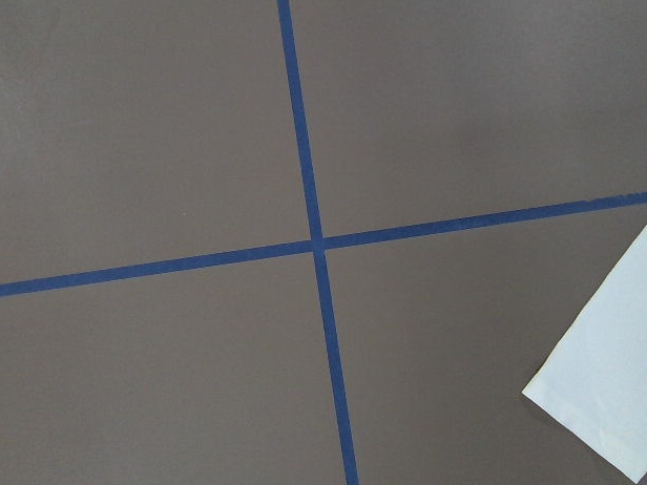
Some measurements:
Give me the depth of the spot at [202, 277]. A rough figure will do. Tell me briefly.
41 centimetres or so.
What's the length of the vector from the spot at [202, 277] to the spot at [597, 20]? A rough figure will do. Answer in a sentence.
The distance is about 41 centimetres.
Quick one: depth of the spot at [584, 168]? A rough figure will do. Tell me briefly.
About 42 centimetres from the camera.
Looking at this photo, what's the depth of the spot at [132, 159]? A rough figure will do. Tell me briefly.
Estimated at 41 centimetres.
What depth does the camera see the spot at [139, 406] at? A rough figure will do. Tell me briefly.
Looks like 40 centimetres.
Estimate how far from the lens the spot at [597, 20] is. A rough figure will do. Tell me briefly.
Around 43 centimetres.
